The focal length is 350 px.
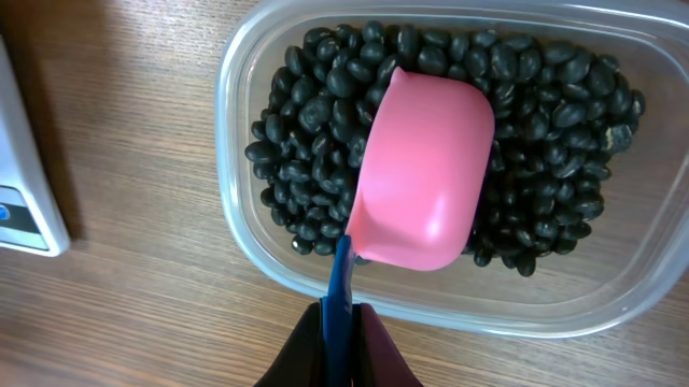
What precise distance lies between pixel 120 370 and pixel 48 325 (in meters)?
0.079

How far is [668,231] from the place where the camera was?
17.6 cm

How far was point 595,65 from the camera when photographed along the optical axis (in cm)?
11.5

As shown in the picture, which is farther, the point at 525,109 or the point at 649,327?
the point at 649,327

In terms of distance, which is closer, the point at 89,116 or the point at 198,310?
the point at 89,116

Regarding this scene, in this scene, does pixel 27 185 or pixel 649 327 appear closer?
pixel 649 327

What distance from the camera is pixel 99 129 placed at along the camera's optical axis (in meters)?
0.225

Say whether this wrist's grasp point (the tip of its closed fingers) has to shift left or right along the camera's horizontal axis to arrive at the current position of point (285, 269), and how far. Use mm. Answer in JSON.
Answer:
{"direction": "left", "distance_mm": 23}

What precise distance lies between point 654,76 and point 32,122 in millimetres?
355

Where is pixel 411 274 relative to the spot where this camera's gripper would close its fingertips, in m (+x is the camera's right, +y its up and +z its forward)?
(0.045, -0.016, 0.123)

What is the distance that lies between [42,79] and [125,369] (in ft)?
0.869

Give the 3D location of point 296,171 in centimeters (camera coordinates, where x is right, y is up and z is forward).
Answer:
(-1.8, 0.9, 14.1)

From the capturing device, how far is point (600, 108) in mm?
119

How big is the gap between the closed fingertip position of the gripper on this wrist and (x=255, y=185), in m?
0.076

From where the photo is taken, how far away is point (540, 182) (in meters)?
0.139

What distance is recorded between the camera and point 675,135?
0.159m

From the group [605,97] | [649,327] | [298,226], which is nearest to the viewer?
[605,97]

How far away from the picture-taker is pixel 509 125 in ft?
0.424

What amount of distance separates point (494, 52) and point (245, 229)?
0.370 feet

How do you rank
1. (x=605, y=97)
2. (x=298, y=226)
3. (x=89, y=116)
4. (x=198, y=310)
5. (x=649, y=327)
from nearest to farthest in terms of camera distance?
1. (x=605, y=97)
2. (x=298, y=226)
3. (x=649, y=327)
4. (x=89, y=116)
5. (x=198, y=310)

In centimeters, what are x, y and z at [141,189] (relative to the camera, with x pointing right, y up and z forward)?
(-13.6, 0.2, 23.7)

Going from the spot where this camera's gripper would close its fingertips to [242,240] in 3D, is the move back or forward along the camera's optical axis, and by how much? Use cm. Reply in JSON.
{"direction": "forward", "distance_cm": 4.7}

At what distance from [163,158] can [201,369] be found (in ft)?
0.637

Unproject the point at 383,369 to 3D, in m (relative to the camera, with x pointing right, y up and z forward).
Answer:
(0.007, -0.031, 0.060)

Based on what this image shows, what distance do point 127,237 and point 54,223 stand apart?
50mm

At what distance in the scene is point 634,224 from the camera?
178 millimetres

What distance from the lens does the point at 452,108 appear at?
0.120m
